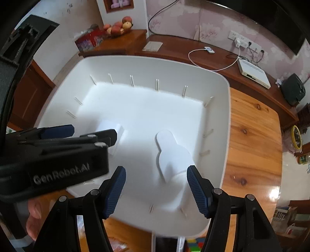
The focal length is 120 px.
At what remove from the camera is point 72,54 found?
1.278m

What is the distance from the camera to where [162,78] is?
0.213 meters

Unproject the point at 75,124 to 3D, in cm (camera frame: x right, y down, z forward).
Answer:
(-19.2, -3.0, 23.4)

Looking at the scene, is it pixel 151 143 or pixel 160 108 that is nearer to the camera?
pixel 151 143

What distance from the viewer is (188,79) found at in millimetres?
193

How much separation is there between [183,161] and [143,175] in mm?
72

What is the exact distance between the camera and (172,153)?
0.615 ft

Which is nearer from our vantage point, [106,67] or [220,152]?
[220,152]

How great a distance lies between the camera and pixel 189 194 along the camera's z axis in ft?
0.596

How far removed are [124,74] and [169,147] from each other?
18.0 cm

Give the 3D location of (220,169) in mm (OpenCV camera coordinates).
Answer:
(75, 37, 122)

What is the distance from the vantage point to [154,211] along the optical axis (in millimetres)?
157

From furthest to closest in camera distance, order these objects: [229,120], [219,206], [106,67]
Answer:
[106,67] > [229,120] > [219,206]

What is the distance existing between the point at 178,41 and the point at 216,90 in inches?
37.77

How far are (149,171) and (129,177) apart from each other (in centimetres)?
3.8

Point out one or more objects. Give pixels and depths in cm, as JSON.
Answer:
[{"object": "wooden table", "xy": [251, 135], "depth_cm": 21.3}]

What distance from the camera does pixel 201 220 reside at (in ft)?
0.364

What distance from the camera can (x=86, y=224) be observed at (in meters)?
0.043
